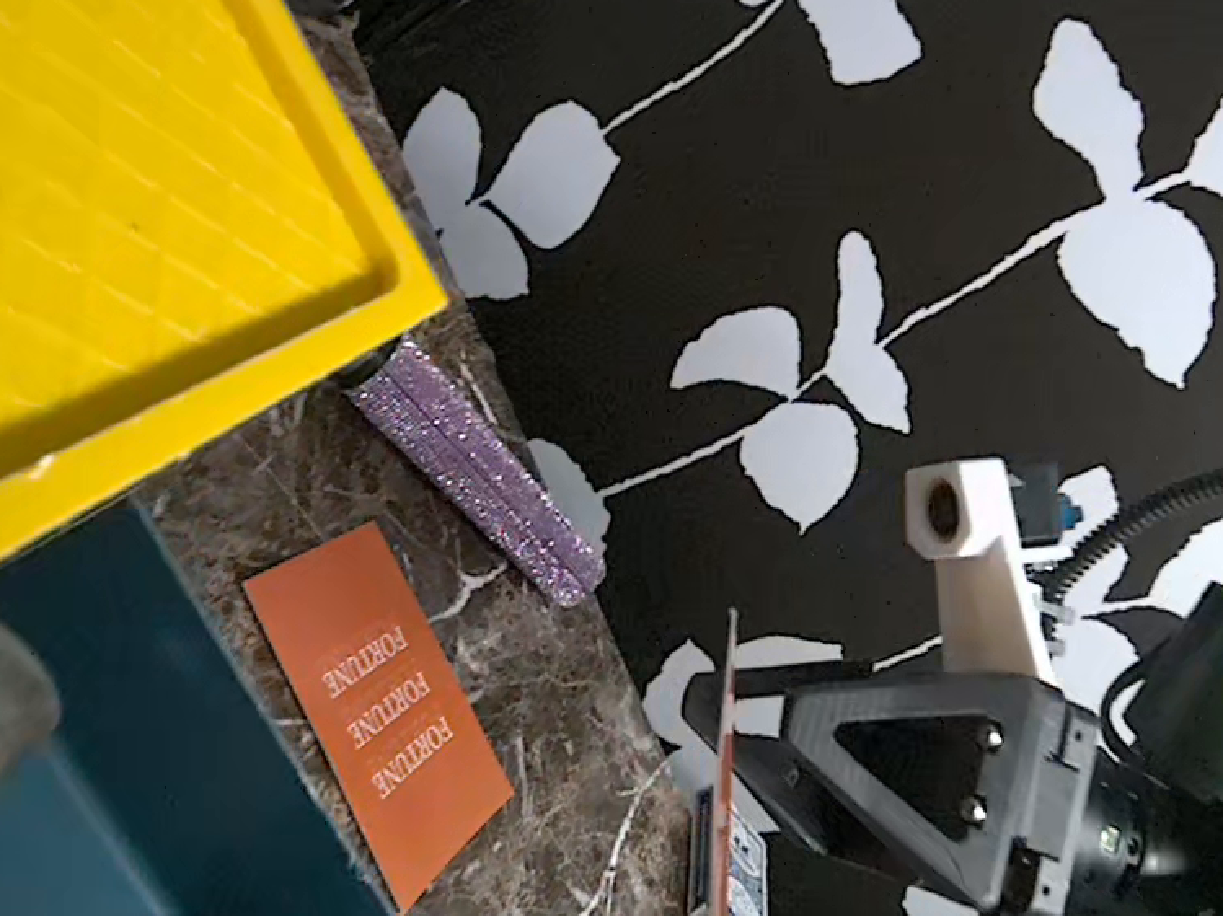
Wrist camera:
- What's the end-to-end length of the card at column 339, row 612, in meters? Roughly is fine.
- about 0.14m
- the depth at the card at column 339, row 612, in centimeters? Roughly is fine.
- about 48cm
